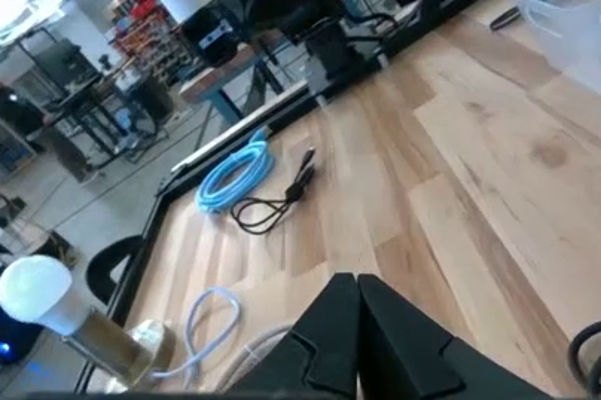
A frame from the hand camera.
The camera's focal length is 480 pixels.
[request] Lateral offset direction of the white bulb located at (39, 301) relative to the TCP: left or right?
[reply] Left.
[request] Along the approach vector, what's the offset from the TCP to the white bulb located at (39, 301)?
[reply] Something like 26.2 cm.
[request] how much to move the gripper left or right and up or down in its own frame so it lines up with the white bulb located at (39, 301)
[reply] It's 24.6 cm left and 14.7 cm down.
